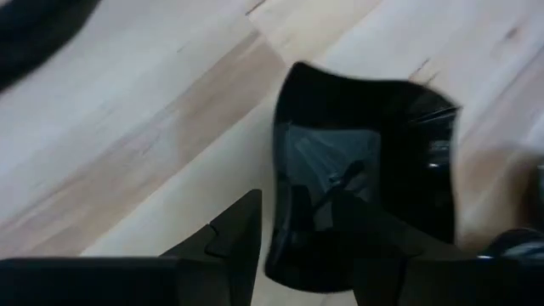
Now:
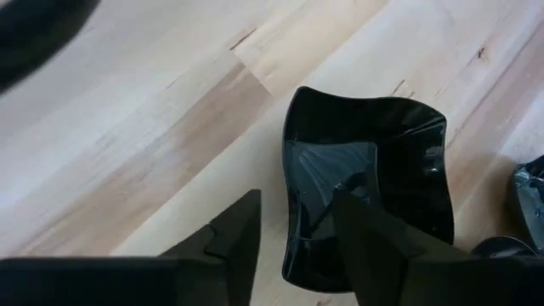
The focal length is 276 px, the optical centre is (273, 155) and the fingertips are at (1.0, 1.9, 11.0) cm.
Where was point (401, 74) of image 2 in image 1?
[425, 53]
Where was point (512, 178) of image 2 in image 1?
[536, 171]
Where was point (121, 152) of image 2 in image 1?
[124, 122]
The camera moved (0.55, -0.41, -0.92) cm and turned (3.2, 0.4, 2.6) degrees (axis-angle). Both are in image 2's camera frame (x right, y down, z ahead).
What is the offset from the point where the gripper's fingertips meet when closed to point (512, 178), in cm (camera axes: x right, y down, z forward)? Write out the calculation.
Same point in image 1: (536, 171)
Lens distortion: small
Corrected for the turn = (536, 171) rotated by (-3.2, -0.4, -2.6) degrees = (534, 174)
Disparity in x = 534 − 512 = 22 px
Pixels from centre = 534 − 273 = 261 px
Depth = (focal length × move right − pixels from centre × move ahead) ÷ disparity = (276 × 0.55 − 261 × (-0.92)) ÷ 22 = (151.8 − (-240.12)) ÷ 22 = 391.92 ÷ 22 = 17.8 cm
Right of the camera ≈ 15.6 cm
Down from the camera ≈ 1.5 cm
From the fingertips = (right, down, depth) − fingertips = (15.6, 1.5, 17.8) − (1.0, 1.9, 11.0) = (14.6, -0.4, 6.8) cm
Between the fingers? no
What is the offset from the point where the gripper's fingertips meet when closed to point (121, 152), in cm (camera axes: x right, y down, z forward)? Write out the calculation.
Same point in image 1: (124, 122)
Lens distortion: small
Corrected for the turn = (124, 122) rotated by (-3.2, -0.4, -2.6) degrees = (121, 144)
Disparity in y = 144 − 152 = -8 px, too small to triangulate
Depth by eye ≈ 13.0 cm
Right of the camera = (x − centre x) × depth ÷ focal length = (121 − 273) × 13.0 ÷ 276 = -7.2 cm
Down from the camera = (y − centre y) × depth ÷ focal length = (152 − 155) × 13.0 ÷ 276 = -0.1 cm
From the fingertips = (right, down, depth) − fingertips = (-7.2, -0.1, 13.0) − (1.0, 1.9, 11.0) = (-8.2, -2.0, 2.0) cm
Between the fingers? no
